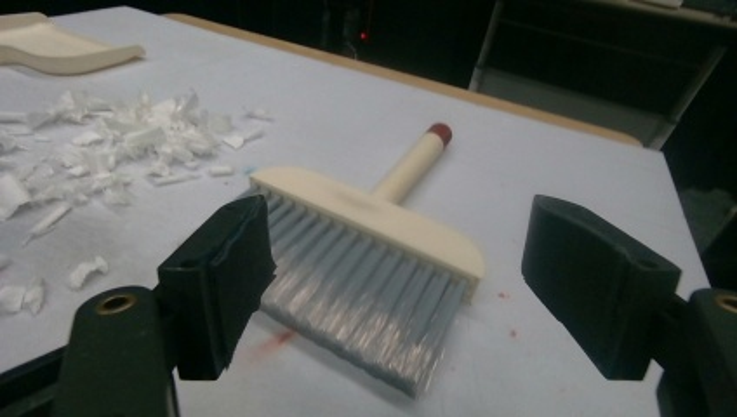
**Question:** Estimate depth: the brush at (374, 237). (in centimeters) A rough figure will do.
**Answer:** 24 cm.

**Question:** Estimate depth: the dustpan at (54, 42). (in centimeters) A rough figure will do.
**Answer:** 45 cm.

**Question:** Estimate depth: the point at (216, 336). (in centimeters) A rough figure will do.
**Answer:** 7 cm.

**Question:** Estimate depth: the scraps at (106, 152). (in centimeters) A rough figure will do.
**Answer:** 28 cm.

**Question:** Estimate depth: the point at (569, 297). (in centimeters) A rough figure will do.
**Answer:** 8 cm.

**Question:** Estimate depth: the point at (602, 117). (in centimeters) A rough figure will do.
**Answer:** 155 cm.

